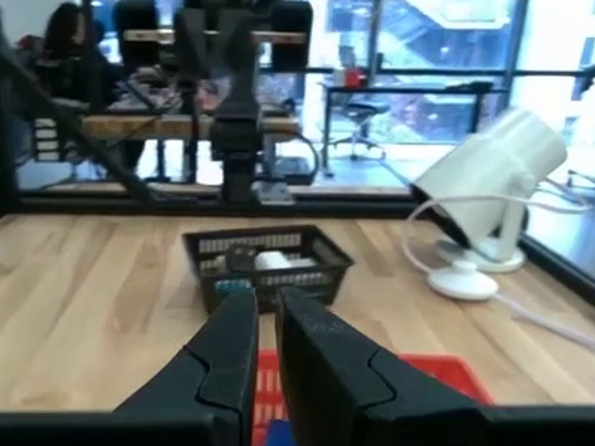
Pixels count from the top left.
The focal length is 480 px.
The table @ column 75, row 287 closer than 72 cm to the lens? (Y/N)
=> Y
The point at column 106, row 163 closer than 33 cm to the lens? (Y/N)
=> N
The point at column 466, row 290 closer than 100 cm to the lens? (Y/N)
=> Y
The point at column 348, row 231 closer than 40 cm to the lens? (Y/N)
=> N
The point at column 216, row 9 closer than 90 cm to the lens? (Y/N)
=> Y
